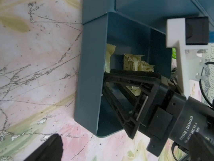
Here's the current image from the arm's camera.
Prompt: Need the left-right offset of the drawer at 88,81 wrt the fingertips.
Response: left by 0.049 metres

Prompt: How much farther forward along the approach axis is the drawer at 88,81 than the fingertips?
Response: 0.084 metres

